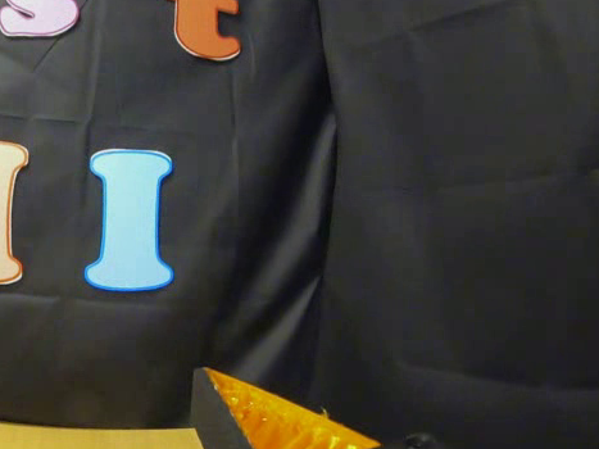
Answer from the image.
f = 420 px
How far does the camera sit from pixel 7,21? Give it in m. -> It's about 0.656 m away.
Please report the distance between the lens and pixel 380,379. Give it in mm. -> It's 845 mm away.
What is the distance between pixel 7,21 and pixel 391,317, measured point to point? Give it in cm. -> About 115.1 cm, straight-line.
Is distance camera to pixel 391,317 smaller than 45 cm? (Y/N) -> N
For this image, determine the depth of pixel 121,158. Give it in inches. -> Close to 30.8 in.
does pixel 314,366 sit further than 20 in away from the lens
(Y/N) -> Y
